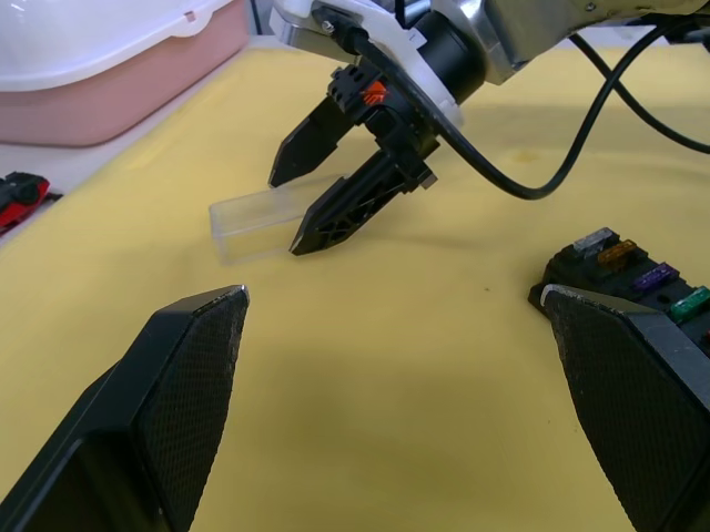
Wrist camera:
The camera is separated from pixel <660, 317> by 2.9 inches.
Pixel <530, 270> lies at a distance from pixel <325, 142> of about 6.1 inches.
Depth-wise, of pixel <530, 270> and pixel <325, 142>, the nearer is pixel <530, 270>.
